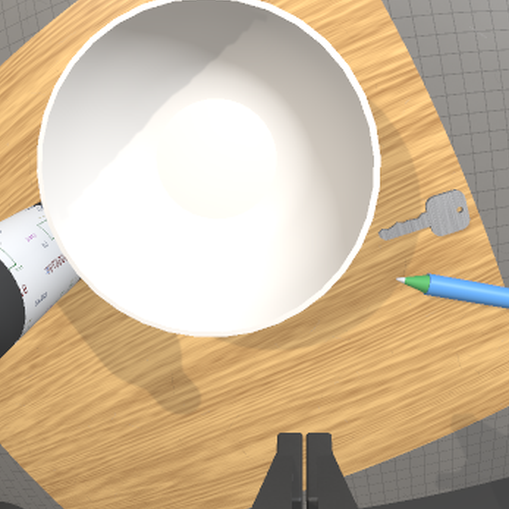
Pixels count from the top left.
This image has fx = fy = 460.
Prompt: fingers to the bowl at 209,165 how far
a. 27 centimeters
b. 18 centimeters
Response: b. 18 centimeters

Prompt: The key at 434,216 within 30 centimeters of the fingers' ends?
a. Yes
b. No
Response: a. Yes

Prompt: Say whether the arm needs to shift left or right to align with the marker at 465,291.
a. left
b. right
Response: b. right

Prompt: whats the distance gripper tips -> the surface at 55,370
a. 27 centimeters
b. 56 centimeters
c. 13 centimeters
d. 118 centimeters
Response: a. 27 centimeters

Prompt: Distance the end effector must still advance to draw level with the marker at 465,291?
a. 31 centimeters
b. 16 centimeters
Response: b. 16 centimeters

